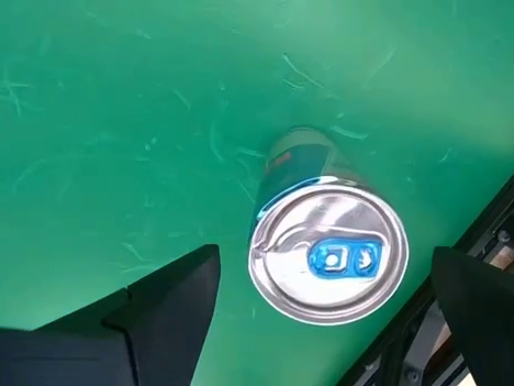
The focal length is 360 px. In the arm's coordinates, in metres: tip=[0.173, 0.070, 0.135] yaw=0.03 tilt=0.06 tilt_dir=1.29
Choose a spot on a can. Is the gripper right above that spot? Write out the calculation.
Can: at (328, 240)
Spot straight below the gripper: (322, 230)
Offset right in the picture ≈ 0.002 m
Offset up in the picture ≈ -0.003 m
Picture right, in the arm's axes = (cos(yaw), sin(yaw)) = (cos(0.03), sin(0.03)) = (1.000, 0.030)
Picture up, in the arm's axes = (-sin(yaw), cos(yaw)) = (-0.030, 1.000)
Move = offset right × picture right + offset up × picture up = 0.002 × (1.000, 0.030) + (-0.003) × (-0.030, 1.000) = (0.002, -0.003) m
New position = tip + move = (0.173, 0.070) + (0.002, -0.003) = (0.175, 0.067) m
Length of the move = √(0.002² + (-0.003)²) = 0.004 m
Lined up (within 0.02 m)? 0.004 < 0.02, so yes
